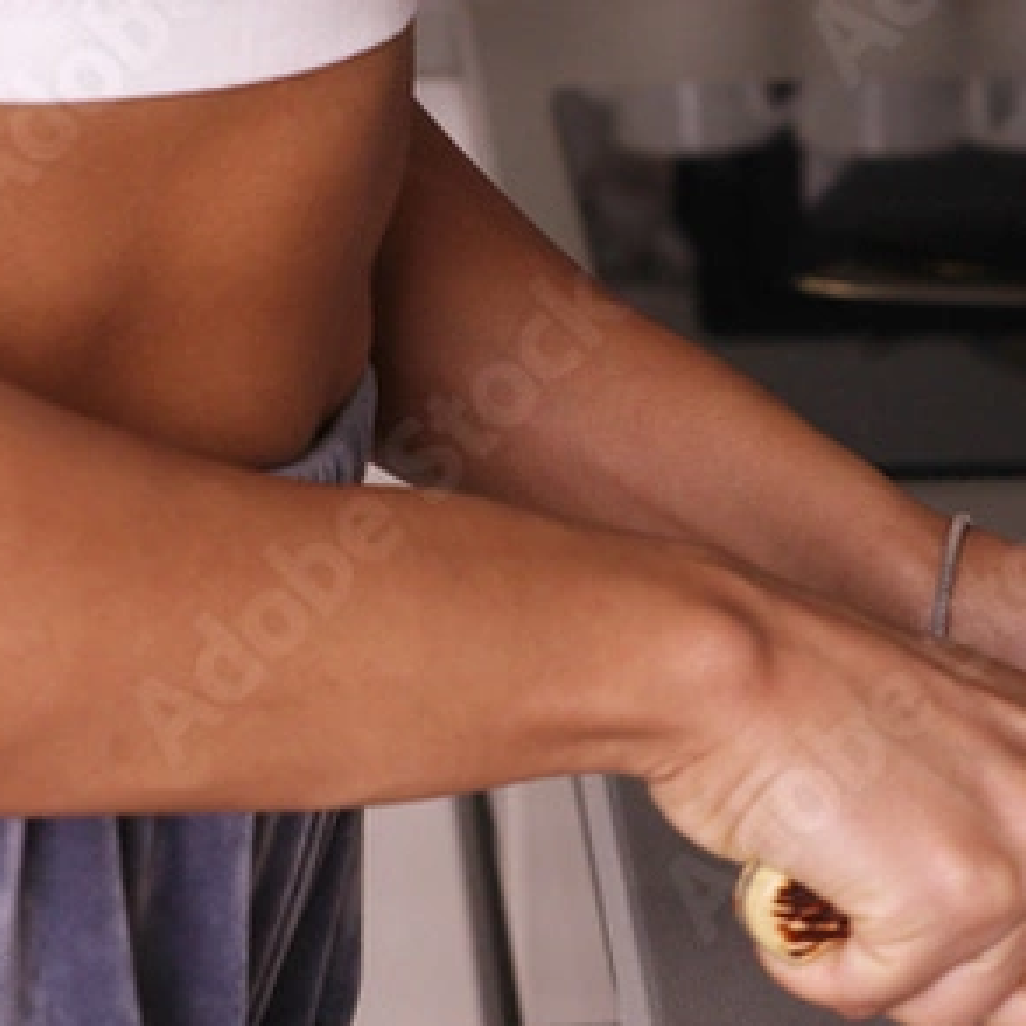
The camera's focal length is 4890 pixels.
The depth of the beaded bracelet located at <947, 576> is 1.4 meters.
